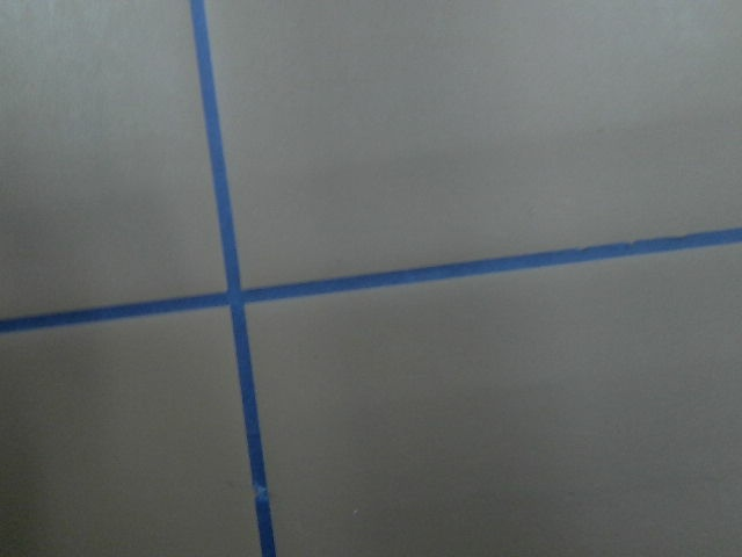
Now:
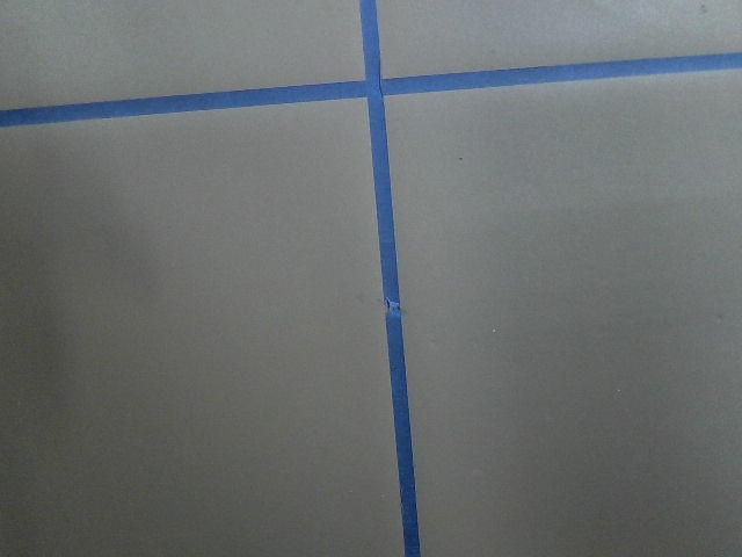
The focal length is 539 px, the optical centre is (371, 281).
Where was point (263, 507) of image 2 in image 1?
out of view
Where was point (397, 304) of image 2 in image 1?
[264, 489]
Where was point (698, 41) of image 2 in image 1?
[525, 241]
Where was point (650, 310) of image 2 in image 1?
[500, 489]
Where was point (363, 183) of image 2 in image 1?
[229, 381]
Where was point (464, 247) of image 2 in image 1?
[322, 435]
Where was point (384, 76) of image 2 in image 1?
[243, 287]
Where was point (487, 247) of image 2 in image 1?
[343, 435]
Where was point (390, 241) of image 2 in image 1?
[255, 432]
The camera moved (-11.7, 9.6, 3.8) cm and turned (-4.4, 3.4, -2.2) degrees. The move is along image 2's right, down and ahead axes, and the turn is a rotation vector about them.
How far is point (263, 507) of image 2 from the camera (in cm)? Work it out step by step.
Same point in image 1: out of view, so can't triangulate
Estimated depth ~ 34.3 cm
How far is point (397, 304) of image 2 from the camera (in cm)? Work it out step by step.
Same point in image 1: (264, 489)
Lens distortion: small
Corrected for the turn = (264, 489) rotated by (4.4, -3.4, 2.2) degrees = (226, 440)
Disparity in x = 226 - 397 = -171 px
Pixels from centre = 226 - 371 = -145 px
Depth = (focal length * move right - pixels from centre * move ahead) / disparity = (539 * (-11.7) - (-145) * 3.8) / (-171) = (-6306.3 - (-551)) / (-171) = -5755.3 / (-171) = 33.7 cm
